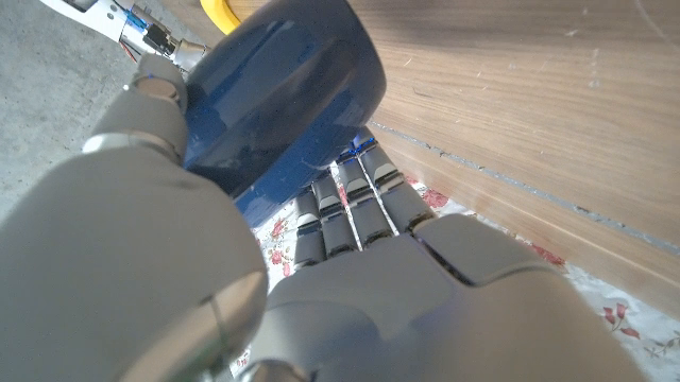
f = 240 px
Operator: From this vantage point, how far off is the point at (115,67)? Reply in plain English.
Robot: I'd say 72.1 centimeters.
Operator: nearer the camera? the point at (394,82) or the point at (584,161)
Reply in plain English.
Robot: Closer: the point at (584,161)
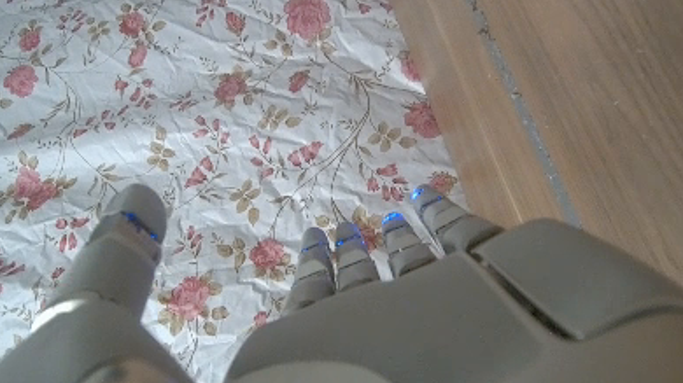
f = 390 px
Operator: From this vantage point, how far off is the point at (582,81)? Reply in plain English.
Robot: I'd say 22.4 centimeters.
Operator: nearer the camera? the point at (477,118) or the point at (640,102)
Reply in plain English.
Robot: Closer: the point at (640,102)
